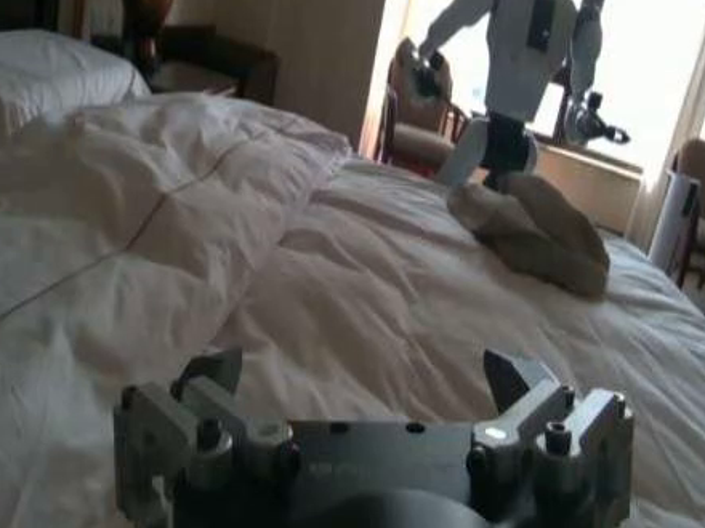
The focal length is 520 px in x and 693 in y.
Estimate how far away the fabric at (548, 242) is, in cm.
131.9
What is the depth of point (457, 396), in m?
0.750
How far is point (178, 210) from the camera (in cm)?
83.0
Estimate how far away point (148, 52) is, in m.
2.186
